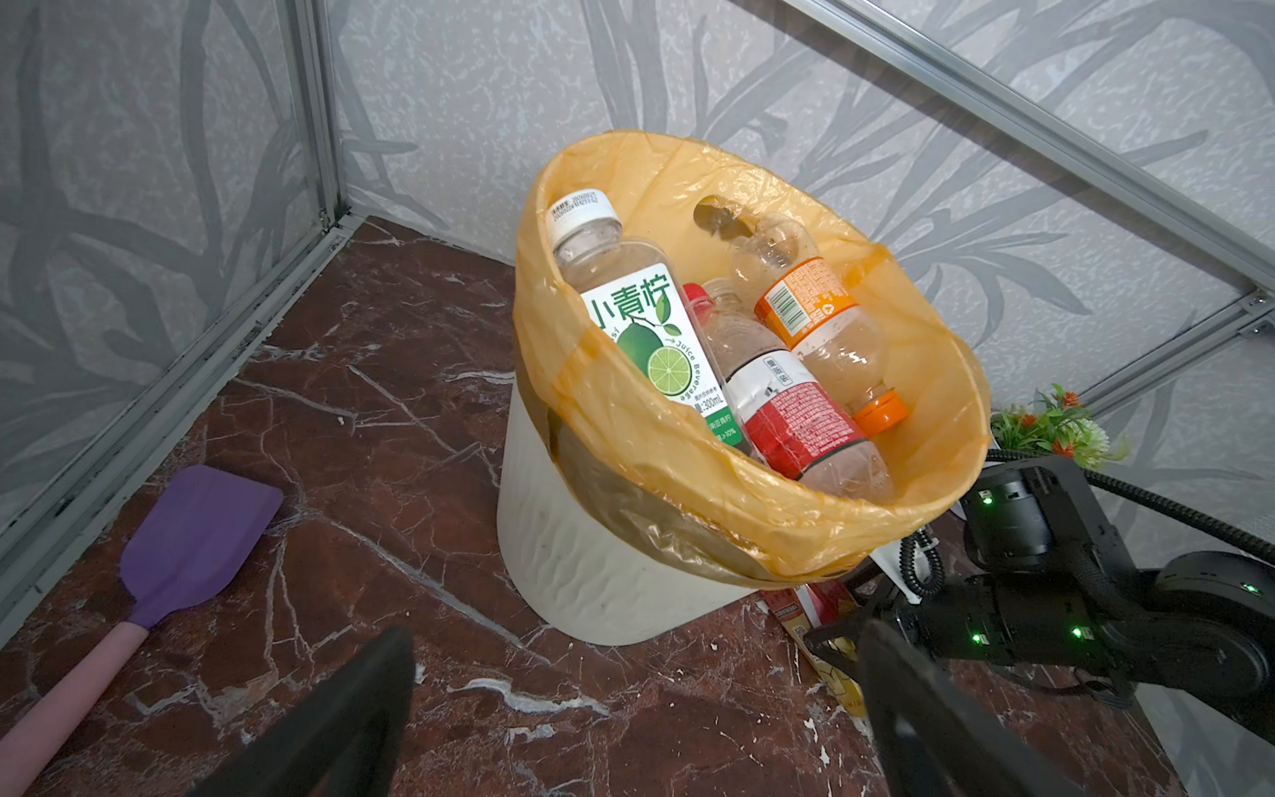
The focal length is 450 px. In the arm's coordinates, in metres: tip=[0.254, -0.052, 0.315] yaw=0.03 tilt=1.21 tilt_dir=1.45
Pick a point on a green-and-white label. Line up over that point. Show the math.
Green-and-white label: pixel (635, 305)
Spot straight below the gripper: (475, 766)
Offset right in the picture ≈ 0.015 m
Offset up in the picture ≈ 0.151 m
Picture right, in the arm's axes = (cos(yaw), sin(yaw)) = (cos(0.03), sin(0.03)) = (1.000, 0.030)
Picture up, in the arm's axes = (-sin(yaw), cos(yaw)) = (-0.030, 1.000)
Move = offset right × picture right + offset up × picture up = 0.015 × (1.000, 0.030) + 0.151 × (-0.030, 1.000) = (0.010, 0.151) m
Target = tip + move = (0.254, -0.052) + (0.010, 0.151) = (0.264, 0.099) m
Length of the move = √(0.010² + 0.151²) = 0.151 m
Lined up before the move (within 0.02 m)? 0.151 ≥ 0.02, so no
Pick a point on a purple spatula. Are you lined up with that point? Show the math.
Purple spatula: pixel (188, 549)
Spot straight below the gripper: (475, 766)
Offset right in the picture ≈ -0.222 m
Offset up in the picture ≈ 0.111 m
Picture right, in the arm's axes = (cos(yaw), sin(yaw)) = (cos(0.03), sin(0.03)) = (1.000, 0.030)
Picture up, in the arm's axes = (-sin(yaw), cos(yaw)) = (-0.030, 1.000)
Move = offset right × picture right + offset up × picture up = -0.222 × (1.000, 0.030) + 0.111 × (-0.030, 1.000) = (-0.225, 0.104) m
Target = tip + move = (0.254, -0.052) + (-0.225, 0.104) = (0.029, 0.052) m
Length of the move = √((-0.225)² + 0.104²) = 0.248 m
Lined up (within 0.02 m)? 0.248 ≥ 0.02, so no
